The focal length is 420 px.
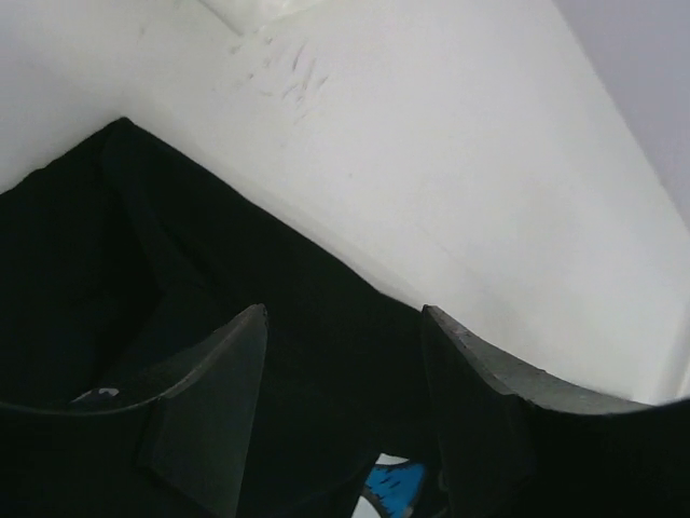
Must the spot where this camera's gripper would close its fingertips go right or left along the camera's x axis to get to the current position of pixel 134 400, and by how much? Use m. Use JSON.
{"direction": "left", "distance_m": 0.033}

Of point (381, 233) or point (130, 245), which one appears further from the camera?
point (381, 233)

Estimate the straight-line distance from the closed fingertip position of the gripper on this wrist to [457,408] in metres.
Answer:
0.060

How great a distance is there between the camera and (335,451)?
0.285 metres

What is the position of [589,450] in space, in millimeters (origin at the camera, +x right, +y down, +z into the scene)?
(29, 22, 50)

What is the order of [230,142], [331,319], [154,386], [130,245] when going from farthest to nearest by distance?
[331,319] > [230,142] > [130,245] > [154,386]

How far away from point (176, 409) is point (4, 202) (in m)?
0.184

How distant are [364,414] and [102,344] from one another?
0.173m

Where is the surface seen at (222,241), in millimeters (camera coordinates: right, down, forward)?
(-71, -14, 238)

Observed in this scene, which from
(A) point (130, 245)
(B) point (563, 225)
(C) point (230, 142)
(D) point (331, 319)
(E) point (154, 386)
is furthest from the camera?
(B) point (563, 225)

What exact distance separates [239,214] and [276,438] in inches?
5.44

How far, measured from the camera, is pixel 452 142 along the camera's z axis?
1.096ft

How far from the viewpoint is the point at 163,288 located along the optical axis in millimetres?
223

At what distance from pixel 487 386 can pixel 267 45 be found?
244 millimetres

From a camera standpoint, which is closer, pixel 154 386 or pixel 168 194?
pixel 154 386

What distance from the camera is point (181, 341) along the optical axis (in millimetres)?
229

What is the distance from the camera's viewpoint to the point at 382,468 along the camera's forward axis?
31.5cm

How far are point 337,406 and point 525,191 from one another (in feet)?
0.833

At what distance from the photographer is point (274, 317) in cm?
25.4

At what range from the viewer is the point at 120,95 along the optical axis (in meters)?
0.215

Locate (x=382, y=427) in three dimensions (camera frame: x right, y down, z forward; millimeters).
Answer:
(25, 118, 307)

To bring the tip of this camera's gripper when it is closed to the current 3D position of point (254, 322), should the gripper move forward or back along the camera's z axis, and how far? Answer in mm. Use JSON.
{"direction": "back", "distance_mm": 22}

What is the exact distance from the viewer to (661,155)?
476 millimetres

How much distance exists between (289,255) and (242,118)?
0.280 ft

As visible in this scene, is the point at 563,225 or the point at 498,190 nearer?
the point at 498,190

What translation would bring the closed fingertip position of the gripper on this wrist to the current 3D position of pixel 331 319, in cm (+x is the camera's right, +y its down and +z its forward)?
(-0.9, 1.8, 12.5)

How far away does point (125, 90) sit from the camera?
0.216 m
